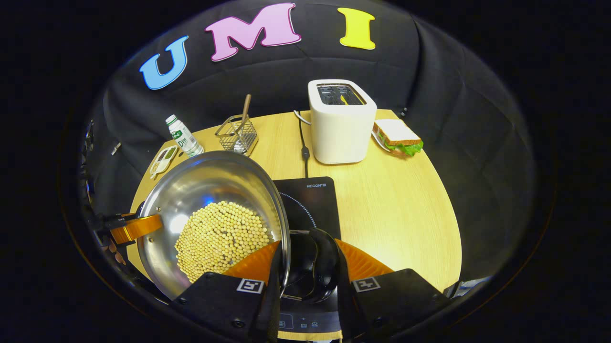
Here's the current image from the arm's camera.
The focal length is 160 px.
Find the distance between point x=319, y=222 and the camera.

9.2 in

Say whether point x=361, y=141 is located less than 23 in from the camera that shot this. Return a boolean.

True

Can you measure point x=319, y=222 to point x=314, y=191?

2.6 in

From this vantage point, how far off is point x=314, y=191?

10.7 in

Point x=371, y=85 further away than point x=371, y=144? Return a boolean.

True

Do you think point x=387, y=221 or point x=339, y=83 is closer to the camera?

Point x=387, y=221

